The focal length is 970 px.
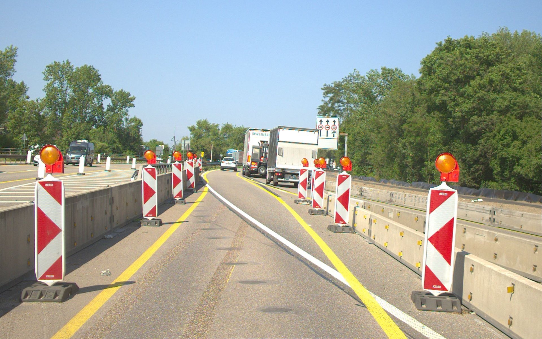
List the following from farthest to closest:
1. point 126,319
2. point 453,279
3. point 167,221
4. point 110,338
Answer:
point 167,221 > point 453,279 > point 126,319 > point 110,338

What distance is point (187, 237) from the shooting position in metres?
17.0

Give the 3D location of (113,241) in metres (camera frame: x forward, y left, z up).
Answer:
(16.45, 2.65, -1.28)

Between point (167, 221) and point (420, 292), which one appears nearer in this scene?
point (420, 292)

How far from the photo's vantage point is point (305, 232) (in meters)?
18.5

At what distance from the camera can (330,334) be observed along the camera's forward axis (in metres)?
8.07

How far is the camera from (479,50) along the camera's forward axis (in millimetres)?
65839

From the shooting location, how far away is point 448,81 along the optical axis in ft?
211

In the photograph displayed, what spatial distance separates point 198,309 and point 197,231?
8943 millimetres

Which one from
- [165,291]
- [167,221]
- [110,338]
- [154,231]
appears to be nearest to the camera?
[110,338]

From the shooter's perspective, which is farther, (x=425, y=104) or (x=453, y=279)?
(x=425, y=104)

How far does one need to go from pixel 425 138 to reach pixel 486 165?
1141 cm

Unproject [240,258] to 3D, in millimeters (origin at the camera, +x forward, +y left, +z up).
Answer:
(13727, 413, -1307)

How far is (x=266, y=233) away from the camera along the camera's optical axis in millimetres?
17820

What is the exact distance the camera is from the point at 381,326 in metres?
8.39

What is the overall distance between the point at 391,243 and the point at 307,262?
95.2 inches

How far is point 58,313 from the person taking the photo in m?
9.03

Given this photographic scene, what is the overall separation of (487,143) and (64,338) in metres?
57.1

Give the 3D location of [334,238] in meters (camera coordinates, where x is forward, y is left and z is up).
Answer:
(17.59, -1.20, -1.32)

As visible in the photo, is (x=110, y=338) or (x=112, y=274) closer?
(x=110, y=338)

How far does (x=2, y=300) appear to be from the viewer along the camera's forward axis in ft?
32.4

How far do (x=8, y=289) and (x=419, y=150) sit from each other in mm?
68052

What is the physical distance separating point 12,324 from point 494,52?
5905 cm
